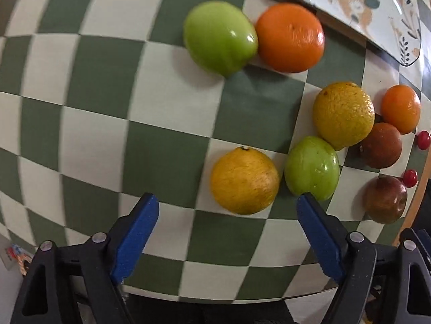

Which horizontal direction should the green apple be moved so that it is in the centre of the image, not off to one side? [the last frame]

Left.

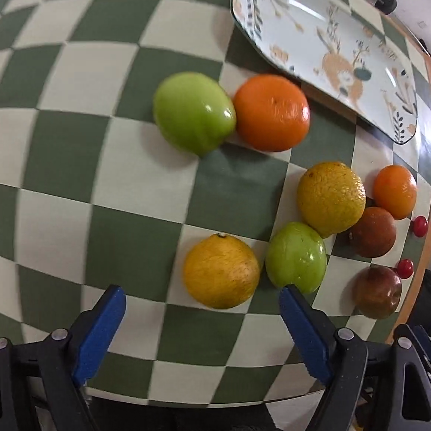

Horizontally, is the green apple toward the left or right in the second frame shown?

Right.

